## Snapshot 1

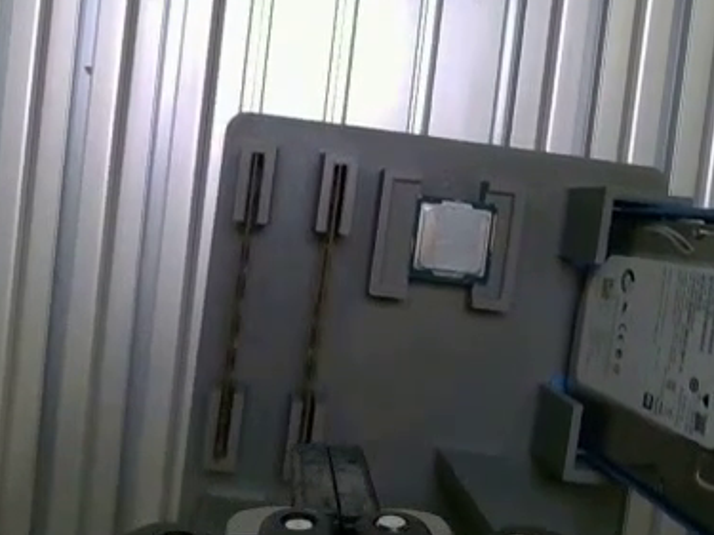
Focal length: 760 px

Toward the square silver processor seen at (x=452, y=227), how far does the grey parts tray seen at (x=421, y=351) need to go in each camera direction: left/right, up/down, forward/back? right: 1.1 centimeters, up: 5.7 centimeters, back: 1.4 centimeters
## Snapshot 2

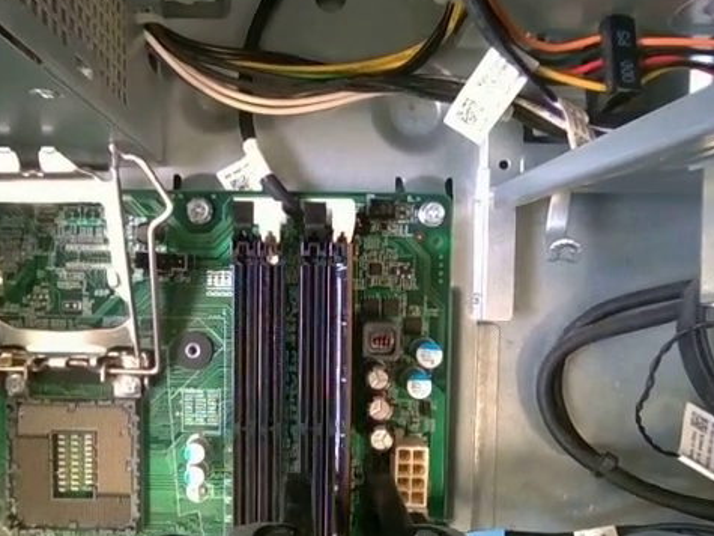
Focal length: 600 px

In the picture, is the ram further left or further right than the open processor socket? right
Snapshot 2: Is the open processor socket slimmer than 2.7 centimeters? nope
